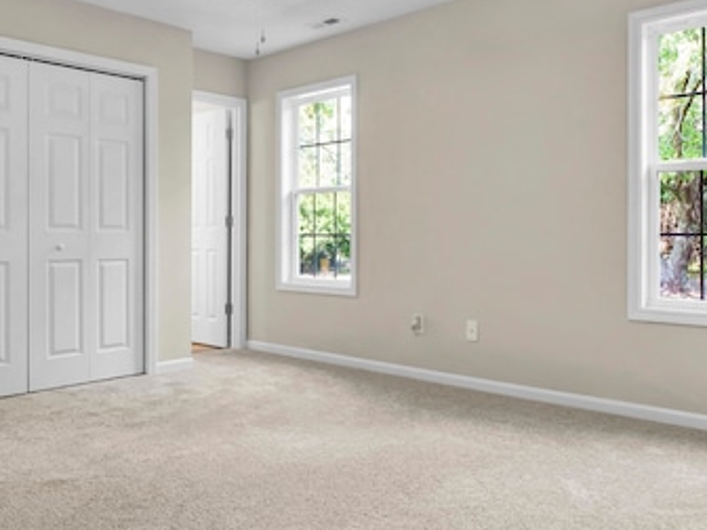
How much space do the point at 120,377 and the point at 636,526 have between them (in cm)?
368

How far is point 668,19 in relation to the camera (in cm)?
384

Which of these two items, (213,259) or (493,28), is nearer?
(493,28)

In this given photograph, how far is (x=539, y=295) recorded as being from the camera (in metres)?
4.42

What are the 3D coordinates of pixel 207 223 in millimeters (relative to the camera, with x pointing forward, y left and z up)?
(6624, 1290, 365)

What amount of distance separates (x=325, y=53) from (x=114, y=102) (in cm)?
163

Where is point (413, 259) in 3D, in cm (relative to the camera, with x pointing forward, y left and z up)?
(516, -42, 4)

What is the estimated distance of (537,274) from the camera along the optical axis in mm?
4434

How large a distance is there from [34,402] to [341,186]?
2.63 m

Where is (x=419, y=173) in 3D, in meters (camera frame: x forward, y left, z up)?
(5.09, -0.46, 0.63)

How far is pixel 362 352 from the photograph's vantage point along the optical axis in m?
5.52

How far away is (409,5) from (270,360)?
2820 mm

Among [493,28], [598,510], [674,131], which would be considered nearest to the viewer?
[598,510]

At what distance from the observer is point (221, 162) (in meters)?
6.47

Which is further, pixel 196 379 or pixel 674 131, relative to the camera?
pixel 196 379

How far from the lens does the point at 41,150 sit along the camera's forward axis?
4.69m

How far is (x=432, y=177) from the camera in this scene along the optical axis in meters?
5.01

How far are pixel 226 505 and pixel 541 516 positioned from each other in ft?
3.68

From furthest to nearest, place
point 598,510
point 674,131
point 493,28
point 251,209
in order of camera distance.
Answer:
point 251,209 > point 493,28 > point 674,131 > point 598,510

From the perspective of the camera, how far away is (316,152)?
19.6ft

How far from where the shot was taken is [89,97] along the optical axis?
4.95 meters

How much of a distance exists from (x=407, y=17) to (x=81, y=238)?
8.71ft

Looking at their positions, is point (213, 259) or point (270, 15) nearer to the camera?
point (270, 15)
